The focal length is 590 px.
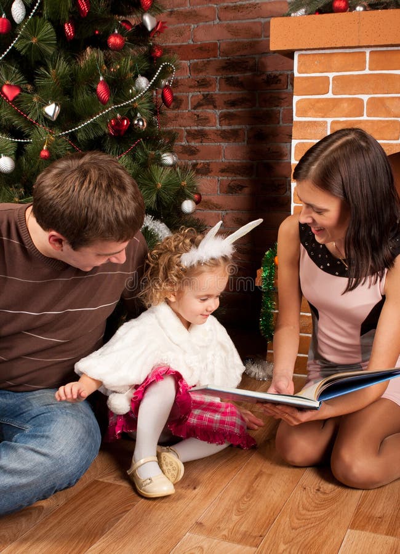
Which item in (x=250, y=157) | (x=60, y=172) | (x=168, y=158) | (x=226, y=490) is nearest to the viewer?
(x=60, y=172)

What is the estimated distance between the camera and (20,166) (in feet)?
6.15

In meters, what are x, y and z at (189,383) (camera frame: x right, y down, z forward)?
(-0.03, 0.28, 1.55)

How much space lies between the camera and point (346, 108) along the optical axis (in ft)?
7.03

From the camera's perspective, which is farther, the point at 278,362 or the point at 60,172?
the point at 278,362

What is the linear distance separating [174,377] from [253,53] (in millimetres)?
1805

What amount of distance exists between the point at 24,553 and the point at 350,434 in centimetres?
81

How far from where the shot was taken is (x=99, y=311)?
4.95ft

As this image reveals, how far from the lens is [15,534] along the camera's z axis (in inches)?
49.2

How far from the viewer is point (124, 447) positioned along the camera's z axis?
66.9 inches

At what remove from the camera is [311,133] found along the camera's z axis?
86.8 inches

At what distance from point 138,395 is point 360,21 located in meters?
1.48

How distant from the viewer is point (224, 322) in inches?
120

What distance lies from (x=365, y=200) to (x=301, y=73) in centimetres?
100

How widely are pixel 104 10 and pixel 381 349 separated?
139 cm

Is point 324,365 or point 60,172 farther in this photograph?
point 324,365

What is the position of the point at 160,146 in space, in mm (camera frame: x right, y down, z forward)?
(-140, -467, 2105)

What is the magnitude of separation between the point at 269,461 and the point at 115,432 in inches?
17.0

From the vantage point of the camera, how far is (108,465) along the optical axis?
1.59 meters

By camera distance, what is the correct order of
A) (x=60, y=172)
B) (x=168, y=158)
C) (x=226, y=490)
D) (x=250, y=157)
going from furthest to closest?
(x=250, y=157)
(x=168, y=158)
(x=226, y=490)
(x=60, y=172)

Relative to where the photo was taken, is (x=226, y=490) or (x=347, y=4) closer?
(x=226, y=490)

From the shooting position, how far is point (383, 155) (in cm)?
137

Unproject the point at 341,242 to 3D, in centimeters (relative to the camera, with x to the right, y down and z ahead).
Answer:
(36, -9, 149)
